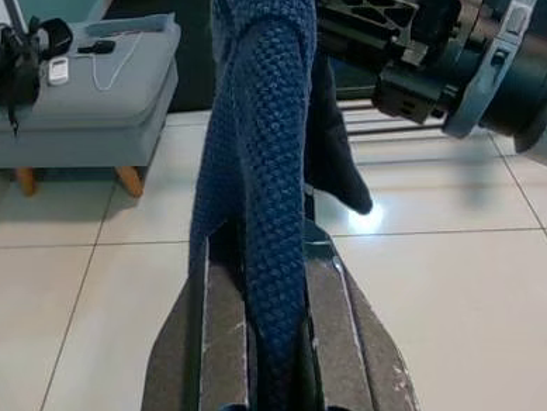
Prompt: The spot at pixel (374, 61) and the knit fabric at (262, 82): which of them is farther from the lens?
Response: the spot at pixel (374, 61)

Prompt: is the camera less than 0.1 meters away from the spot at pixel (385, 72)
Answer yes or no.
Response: no

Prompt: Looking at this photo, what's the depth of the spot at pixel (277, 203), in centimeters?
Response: roughly 7.6 centimeters

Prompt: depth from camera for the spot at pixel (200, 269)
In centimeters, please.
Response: roughly 7.8 centimeters

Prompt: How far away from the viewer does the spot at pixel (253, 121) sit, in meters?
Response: roughly 0.080 meters

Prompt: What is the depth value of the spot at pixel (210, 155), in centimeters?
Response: roughly 9.7 centimeters

